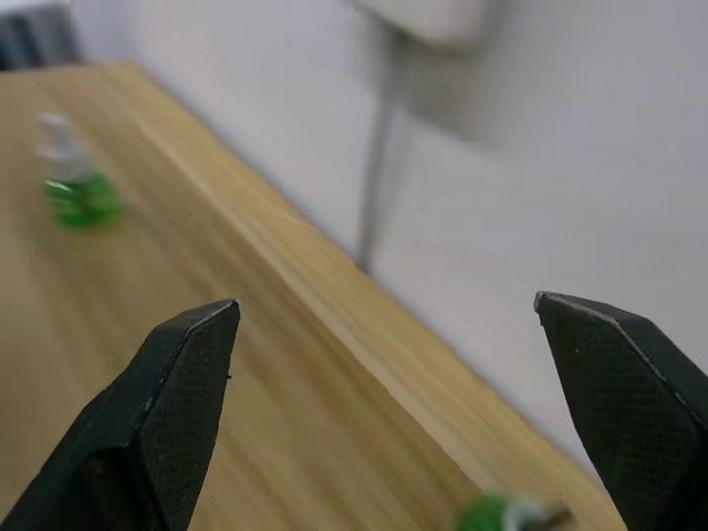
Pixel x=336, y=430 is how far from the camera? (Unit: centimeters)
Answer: 22.5 centimeters
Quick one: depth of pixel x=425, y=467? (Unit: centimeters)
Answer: 21.8 centimeters
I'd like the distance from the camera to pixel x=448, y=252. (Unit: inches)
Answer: 10.4 inches
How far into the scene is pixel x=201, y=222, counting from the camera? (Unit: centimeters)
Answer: 33.0 centimeters
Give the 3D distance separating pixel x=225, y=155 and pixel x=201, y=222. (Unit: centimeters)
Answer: 10.5 centimeters
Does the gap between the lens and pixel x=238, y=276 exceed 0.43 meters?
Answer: no
